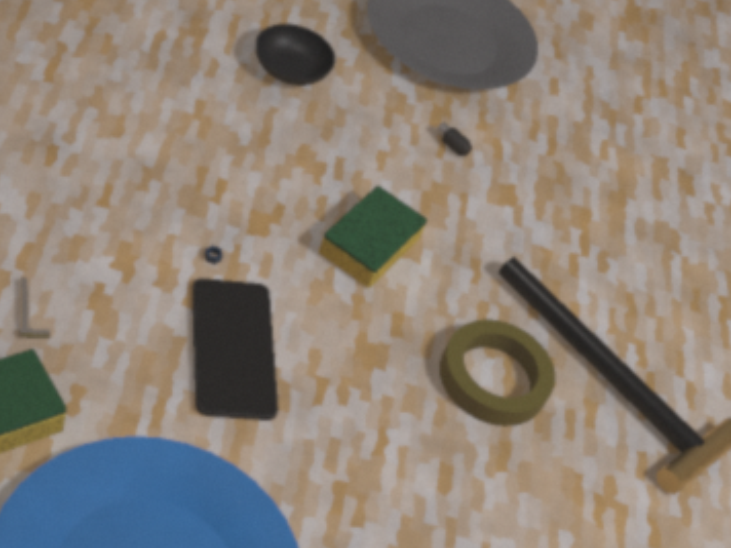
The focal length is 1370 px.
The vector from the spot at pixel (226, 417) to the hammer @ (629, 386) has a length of 0.41m.
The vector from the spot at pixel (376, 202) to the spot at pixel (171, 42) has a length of 0.32m.
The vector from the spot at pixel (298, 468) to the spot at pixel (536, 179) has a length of 0.50m.
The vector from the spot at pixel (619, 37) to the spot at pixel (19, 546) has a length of 1.04m.
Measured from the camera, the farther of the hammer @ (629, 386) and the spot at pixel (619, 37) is the spot at pixel (619, 37).
